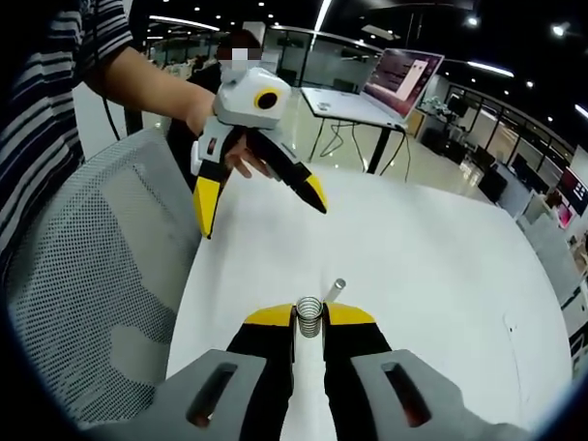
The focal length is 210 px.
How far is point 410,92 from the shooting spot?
40.3 centimetres

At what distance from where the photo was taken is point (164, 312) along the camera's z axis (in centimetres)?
20.3

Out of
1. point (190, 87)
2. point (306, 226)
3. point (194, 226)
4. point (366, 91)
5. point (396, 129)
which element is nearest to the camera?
point (190, 87)

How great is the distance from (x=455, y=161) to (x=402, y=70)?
504.6 cm

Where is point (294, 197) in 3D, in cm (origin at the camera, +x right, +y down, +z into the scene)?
(0.1, -4.3, 38.7)

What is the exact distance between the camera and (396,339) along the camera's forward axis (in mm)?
204

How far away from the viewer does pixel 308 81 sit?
4.649 m

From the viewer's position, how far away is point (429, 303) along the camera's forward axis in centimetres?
24.6

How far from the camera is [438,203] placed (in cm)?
47.4

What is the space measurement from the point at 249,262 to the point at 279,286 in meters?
0.053

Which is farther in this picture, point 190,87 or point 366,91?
point 366,91

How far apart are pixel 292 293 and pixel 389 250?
18.4 centimetres

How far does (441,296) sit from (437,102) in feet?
18.220

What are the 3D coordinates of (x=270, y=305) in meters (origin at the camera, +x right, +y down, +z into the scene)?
(-0.029, 0.100, 0.228)

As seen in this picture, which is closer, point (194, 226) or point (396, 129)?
point (194, 226)

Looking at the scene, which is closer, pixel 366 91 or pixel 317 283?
pixel 317 283

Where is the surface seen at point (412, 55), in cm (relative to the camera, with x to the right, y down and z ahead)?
(35.0, -49.6, 38.3)

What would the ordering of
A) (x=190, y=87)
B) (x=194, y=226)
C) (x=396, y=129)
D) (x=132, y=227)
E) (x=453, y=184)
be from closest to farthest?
1. (x=132, y=227)
2. (x=190, y=87)
3. (x=194, y=226)
4. (x=396, y=129)
5. (x=453, y=184)

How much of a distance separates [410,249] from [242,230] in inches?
11.57

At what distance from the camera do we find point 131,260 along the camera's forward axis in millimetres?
173

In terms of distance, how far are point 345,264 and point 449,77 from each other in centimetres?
657.1

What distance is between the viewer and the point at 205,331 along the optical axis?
0.617ft

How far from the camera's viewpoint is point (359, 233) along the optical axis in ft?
1.117
